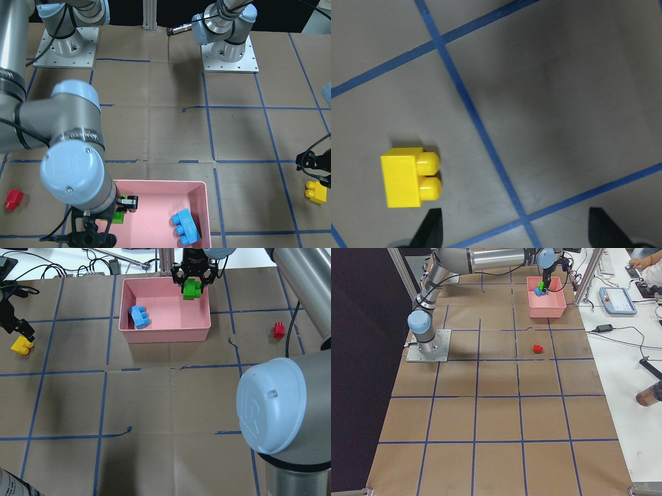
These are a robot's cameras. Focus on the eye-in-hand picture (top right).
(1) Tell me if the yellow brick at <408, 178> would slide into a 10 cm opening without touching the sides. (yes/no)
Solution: Yes.
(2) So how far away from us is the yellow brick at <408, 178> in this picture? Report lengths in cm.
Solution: Approximately 26.1 cm.
